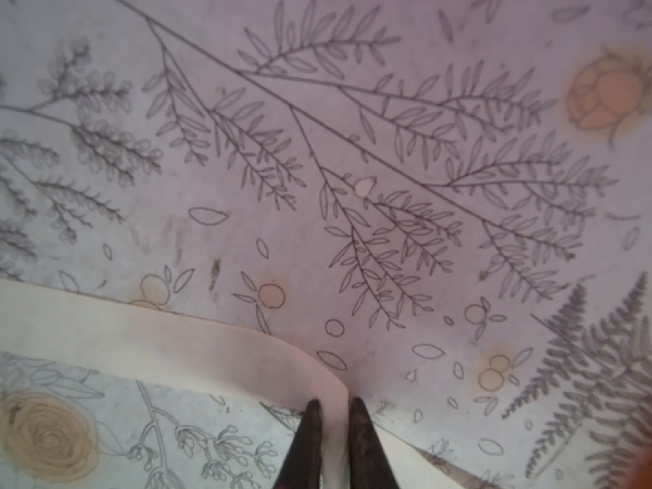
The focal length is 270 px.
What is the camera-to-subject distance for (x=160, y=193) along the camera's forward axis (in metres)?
0.082

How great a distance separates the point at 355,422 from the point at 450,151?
7.7 centimetres

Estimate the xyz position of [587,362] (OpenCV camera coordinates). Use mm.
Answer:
(87, 37, 86)

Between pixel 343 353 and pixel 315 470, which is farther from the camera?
pixel 343 353

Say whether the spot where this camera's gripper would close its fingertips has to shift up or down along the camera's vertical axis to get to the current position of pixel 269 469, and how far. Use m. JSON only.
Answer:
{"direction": "down", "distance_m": 0.025}

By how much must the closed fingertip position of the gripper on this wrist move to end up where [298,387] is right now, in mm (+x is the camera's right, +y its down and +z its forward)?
(-12, -9, 1)

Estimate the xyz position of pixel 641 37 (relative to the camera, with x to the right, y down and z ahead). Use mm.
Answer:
(79, -49, 68)

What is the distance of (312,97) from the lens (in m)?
0.075

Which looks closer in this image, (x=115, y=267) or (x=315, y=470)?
(x=315, y=470)

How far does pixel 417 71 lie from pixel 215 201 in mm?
65

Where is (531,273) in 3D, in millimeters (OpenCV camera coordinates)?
(63, 8, 81)

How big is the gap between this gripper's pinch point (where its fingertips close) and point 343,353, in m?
0.021

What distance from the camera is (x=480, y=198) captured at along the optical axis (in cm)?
7.8

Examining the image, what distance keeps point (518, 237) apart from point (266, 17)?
0.089 meters

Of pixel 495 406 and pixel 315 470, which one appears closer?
pixel 315 470

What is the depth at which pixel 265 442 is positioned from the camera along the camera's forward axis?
99 millimetres

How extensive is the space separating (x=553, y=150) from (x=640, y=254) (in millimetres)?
42

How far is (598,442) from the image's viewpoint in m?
0.092

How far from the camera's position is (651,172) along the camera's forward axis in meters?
0.074

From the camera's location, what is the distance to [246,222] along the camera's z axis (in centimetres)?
8.3

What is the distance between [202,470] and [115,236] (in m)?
0.086

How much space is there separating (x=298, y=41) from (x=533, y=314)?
0.333ft

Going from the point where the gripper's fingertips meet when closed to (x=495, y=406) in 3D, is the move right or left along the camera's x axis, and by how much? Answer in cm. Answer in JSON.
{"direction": "right", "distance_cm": 5.7}

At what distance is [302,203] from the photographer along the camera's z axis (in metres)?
0.080

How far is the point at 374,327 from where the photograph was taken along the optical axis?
87 millimetres
